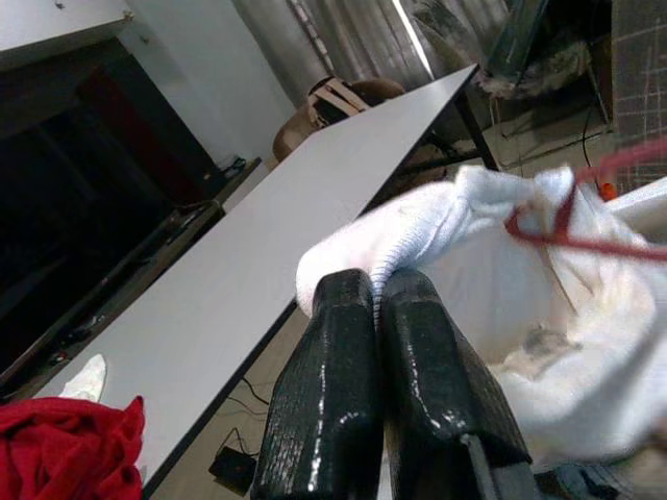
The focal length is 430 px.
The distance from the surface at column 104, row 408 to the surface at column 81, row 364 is 0.471 m.
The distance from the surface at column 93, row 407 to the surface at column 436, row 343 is 0.666 m.
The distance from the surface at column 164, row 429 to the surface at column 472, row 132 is 1.024 m.
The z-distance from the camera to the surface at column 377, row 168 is 0.913 m.
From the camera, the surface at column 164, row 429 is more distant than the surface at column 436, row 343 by 0.509 m.
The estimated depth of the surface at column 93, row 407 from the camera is 0.589 m.
